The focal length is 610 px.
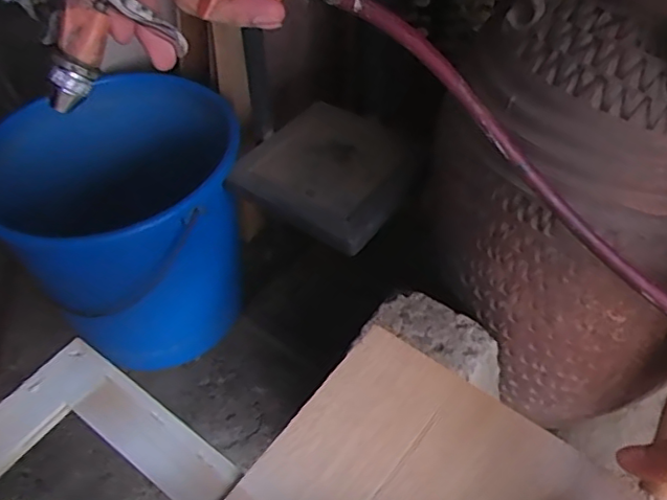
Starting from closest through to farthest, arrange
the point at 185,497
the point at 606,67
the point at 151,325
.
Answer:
the point at 185,497
the point at 606,67
the point at 151,325

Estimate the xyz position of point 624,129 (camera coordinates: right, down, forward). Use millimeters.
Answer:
(226, -94, 478)

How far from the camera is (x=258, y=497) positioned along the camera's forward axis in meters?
0.352

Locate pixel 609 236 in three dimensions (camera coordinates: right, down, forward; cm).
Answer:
(23.1, -1.1, 51.3)

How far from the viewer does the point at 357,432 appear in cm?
37.4

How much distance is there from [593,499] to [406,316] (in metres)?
0.318

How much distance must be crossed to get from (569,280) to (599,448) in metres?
0.440

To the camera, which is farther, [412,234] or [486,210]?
[412,234]

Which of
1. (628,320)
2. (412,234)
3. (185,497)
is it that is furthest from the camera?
(412,234)

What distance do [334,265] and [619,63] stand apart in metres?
0.594

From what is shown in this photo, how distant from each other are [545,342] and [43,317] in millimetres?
830

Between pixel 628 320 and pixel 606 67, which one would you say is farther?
pixel 628 320

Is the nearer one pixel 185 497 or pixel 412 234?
pixel 185 497

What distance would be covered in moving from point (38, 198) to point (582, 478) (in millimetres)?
754

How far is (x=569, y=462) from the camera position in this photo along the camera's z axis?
35.9 cm

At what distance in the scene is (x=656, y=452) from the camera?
0.321 metres

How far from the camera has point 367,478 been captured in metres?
0.359

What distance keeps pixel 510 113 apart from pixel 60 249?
1.647 feet

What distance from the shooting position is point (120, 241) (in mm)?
689

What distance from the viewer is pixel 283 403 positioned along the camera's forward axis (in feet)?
2.920

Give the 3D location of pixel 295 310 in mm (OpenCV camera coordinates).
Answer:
(-62, 98, 997)

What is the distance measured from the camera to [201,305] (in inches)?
35.20

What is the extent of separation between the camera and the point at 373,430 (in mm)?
375
